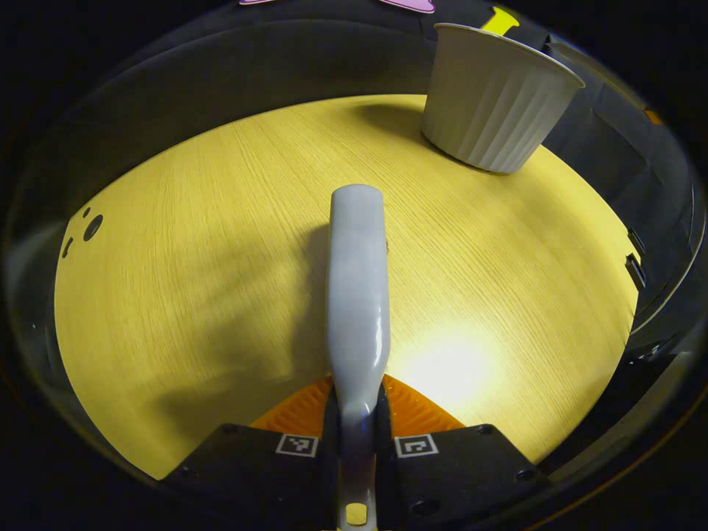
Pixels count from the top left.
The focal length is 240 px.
Question: How much more depth does the point at 512,177 have than the point at 231,302?
Answer: approximately 10.2 centimeters

Question: For this image, determine the depth of the table at pixel 183,280.
Answer: approximately 16.8 centimeters

Question: Looking at this photo, what's the depth of the point at 349,342?
Answer: approximately 10.8 centimeters

